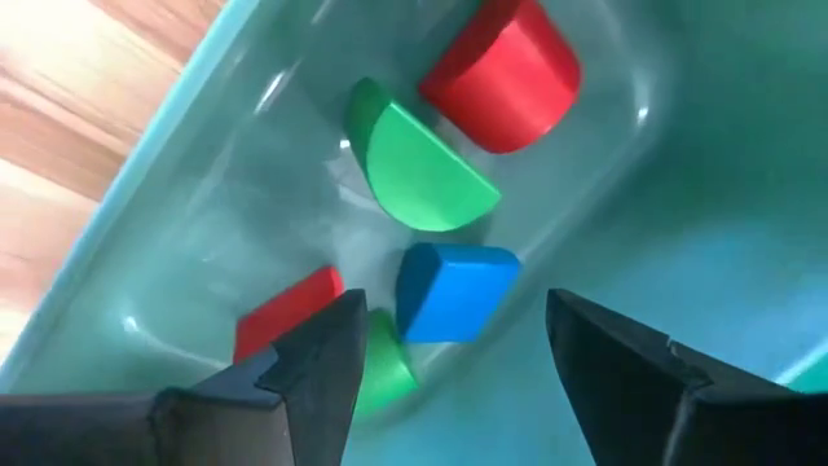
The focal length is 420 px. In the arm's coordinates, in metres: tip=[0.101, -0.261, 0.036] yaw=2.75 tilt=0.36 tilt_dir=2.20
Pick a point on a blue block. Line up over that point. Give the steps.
Blue block: pixel (456, 277)
Going straight down, the gripper lands at: (428, 248)
Offset right in the image ≈ 0.007 m
Offset up in the image ≈ -0.009 m
Image right, in the arm's axes = (cos(yaw), sin(yaw)) = (cos(2.75), sin(2.75)) = (-0.924, 0.382)
Image up, in the arm's axes = (-sin(yaw), cos(yaw)) = (-0.382, -0.924)
Move = offset right · image right + offset up · image up = 0.007 · (-0.924, 0.382) + (-0.009) · (-0.382, -0.924) = (-0.003, 0.011) m
Target = tip + move = (0.101, -0.261) + (-0.003, 0.011) = (0.098, -0.250) m
Distance to move = √((-0.003)² + 0.011²) = 0.011 m
Lined up already (within 0.02 m)? 0.011 < 0.02, so yes
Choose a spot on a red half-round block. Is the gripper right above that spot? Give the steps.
Red half-round block: pixel (501, 83)
Going straight down, the gripper lands at: (428, 248)
Offset right in the image ≈ 0.016 m
Offset up in the image ≈ 0.050 m
Image right, in the arm's axes = (cos(yaw), sin(yaw)) = (cos(2.75), sin(2.75)) = (-0.924, 0.382)
Image up, in the arm's axes = (-sin(yaw), cos(yaw)) = (-0.382, -0.924)
Move = offset right · image right + offset up · image up = 0.016 · (-0.924, 0.382) + 0.050 · (-0.382, -0.924) = (-0.034, -0.040) m
Target = tip + move = (0.101, -0.261) + (-0.034, -0.040) = (0.067, -0.301) m
Distance to move = √((-0.034)² + (-0.040)²) = 0.052 m
Lined up (within 0.02 m)? 0.052 ≥ 0.02, so no
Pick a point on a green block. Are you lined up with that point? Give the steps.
Green block: pixel (435, 194)
Going straight down, the gripper lands at: (428, 248)
Offset right in the image ≈ -0.004 m
Offset up in the image ≈ 0.025 m
Image right, in the arm's axes = (cos(yaw), sin(yaw)) = (cos(2.75), sin(2.75)) = (-0.924, 0.382)
Image up, in the arm's axes = (-sin(yaw), cos(yaw)) = (-0.382, -0.924)
Move = offset right · image right + offset up · image up = -0.004 · (-0.924, 0.382) + 0.025 · (-0.382, -0.924) = (-0.006, -0.025) m
Target = tip + move = (0.101, -0.261) + (-0.006, -0.025) = (0.095, -0.286) m
Distance to move = √((-0.006)² + (-0.025)²) = 0.026 m
Lined up (within 0.02 m)? 0.026 ≥ 0.02, so no
